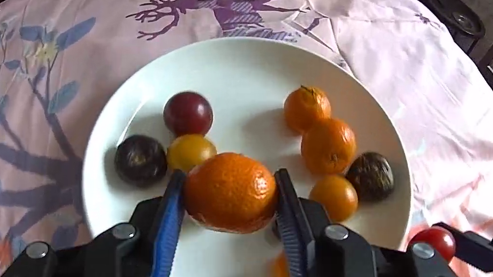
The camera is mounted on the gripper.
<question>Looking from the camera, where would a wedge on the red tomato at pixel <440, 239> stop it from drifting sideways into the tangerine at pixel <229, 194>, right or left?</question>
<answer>Left</answer>
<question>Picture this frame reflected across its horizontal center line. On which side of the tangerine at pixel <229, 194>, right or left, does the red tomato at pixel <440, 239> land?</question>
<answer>Right</answer>
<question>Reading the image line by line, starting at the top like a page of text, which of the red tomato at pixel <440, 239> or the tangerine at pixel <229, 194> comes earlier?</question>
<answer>The tangerine</answer>
